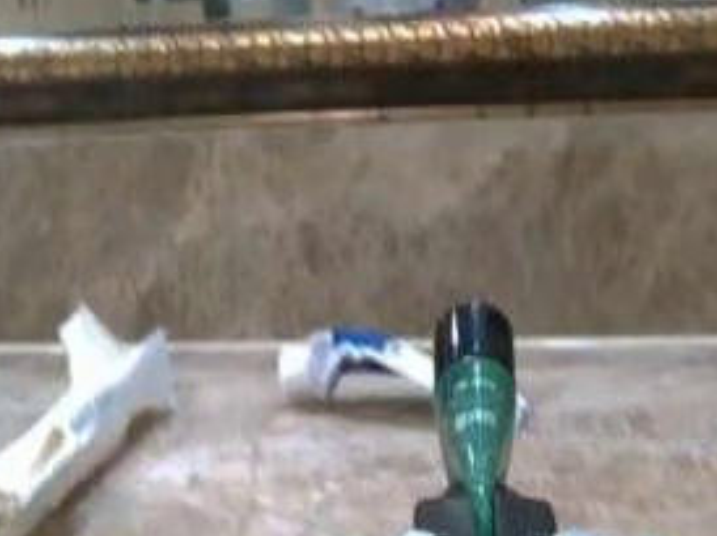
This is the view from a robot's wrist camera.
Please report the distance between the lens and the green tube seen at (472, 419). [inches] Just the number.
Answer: 8.9
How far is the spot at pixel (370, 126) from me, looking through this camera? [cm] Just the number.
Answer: 61.9
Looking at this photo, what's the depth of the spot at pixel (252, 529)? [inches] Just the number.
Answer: 15.8
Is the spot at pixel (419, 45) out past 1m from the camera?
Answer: no
